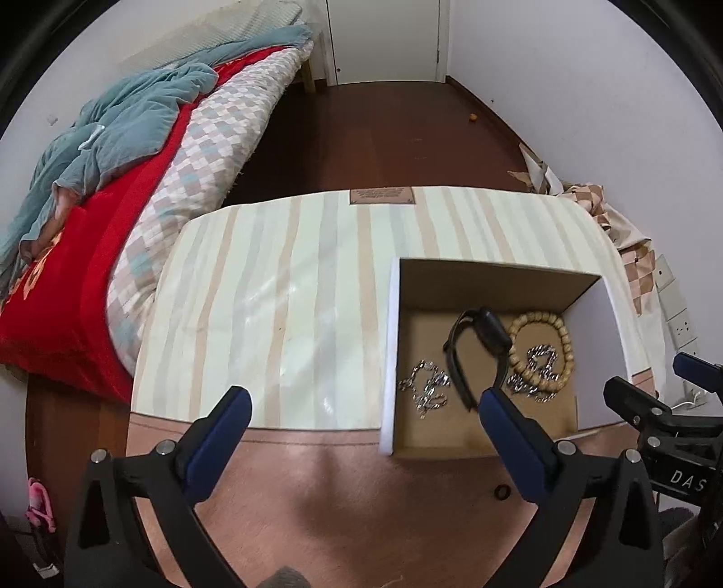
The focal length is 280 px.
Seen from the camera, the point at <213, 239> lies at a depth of 29 centimetres.
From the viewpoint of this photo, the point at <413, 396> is 20 centimetres away.
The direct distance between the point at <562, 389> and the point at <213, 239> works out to 39 centimetres.
